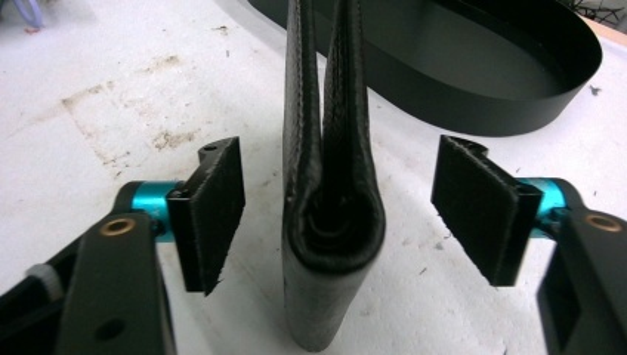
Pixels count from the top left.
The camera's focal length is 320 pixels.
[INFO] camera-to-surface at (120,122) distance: 7.3 in
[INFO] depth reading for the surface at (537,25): 9.6 in
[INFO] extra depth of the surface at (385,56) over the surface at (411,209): 1.1 in
